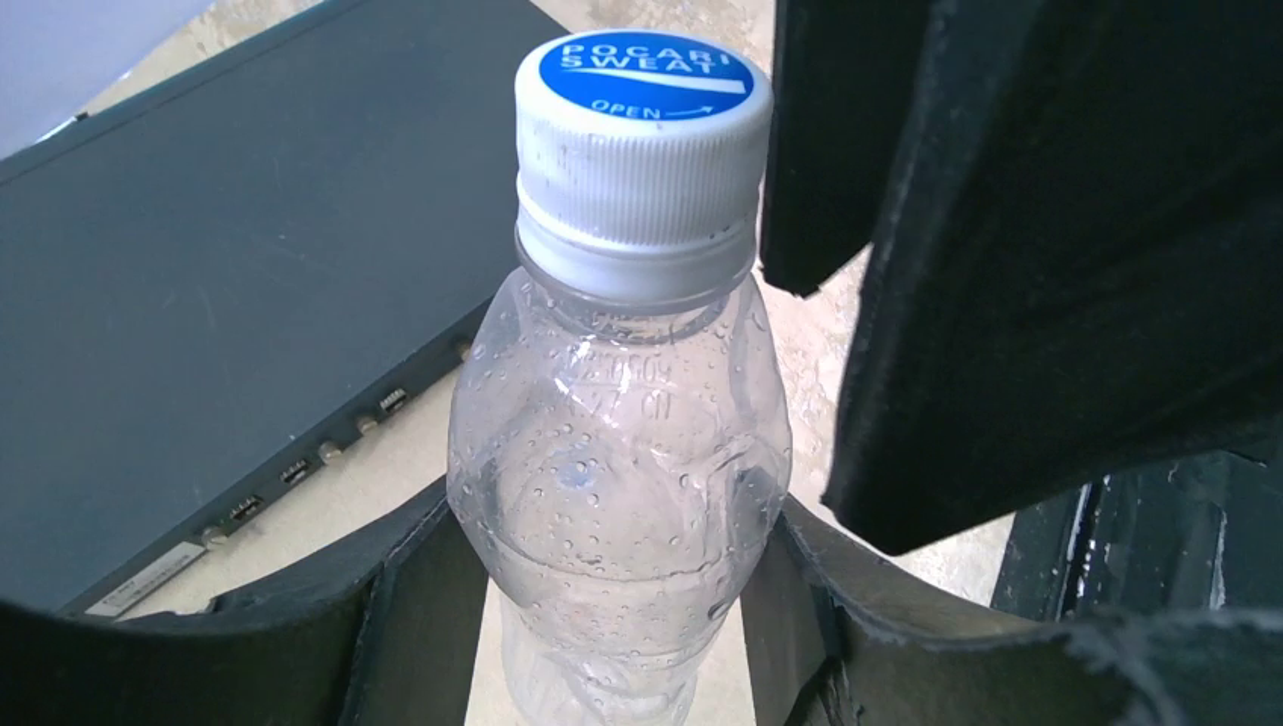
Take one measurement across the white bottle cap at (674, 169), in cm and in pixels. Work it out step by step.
True size ≈ 2.7 cm
Edge pixels: (521, 169), (763, 169)
Size in the image = 763 − 521 = 242 px
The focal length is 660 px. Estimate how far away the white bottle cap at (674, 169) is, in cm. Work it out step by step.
Distance from the camera = focal length × true size / size in the image = 660 × 2.7 / 242 = 7.4 cm
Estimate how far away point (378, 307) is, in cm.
36.7
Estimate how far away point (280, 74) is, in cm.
44.3
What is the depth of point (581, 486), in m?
0.09
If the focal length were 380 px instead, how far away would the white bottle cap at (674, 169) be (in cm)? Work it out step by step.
Distance from the camera = focal length × true size / size in the image = 380 × 2.7 / 242 = 4.2 cm
